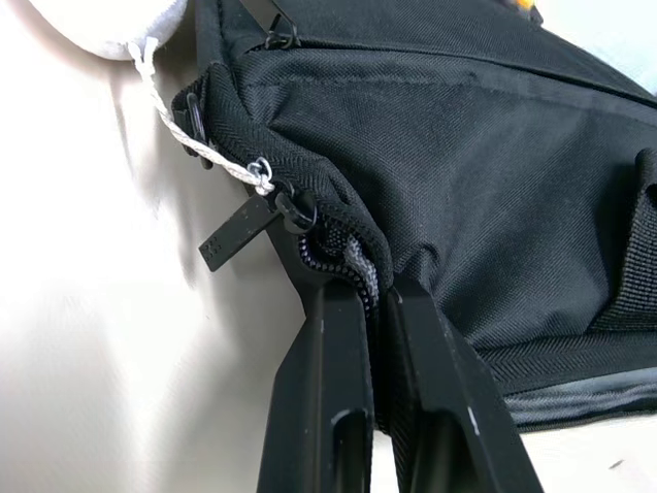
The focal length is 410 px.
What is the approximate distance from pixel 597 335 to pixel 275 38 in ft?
0.406

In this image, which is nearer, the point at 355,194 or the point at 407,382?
the point at 407,382

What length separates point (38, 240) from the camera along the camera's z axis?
0.320 ft

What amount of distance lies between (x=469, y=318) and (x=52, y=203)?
4.26 inches

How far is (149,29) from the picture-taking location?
124 mm

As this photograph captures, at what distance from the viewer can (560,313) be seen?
0.106 m

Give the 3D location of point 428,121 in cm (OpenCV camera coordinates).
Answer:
(2.9, -3.6, 11.6)

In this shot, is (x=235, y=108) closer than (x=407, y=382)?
No

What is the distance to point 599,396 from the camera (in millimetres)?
116

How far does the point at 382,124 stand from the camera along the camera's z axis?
0.109 m

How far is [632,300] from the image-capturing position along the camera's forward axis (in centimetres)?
11.5

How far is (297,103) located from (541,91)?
9.5 centimetres

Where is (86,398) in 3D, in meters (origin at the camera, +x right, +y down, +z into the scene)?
(-0.055, 0.034, 0.091)

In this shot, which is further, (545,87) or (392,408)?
(545,87)

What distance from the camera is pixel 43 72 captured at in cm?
11.8

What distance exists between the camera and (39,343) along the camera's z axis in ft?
0.297

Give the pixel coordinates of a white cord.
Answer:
(190, 142)

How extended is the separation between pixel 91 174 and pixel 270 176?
0.058m
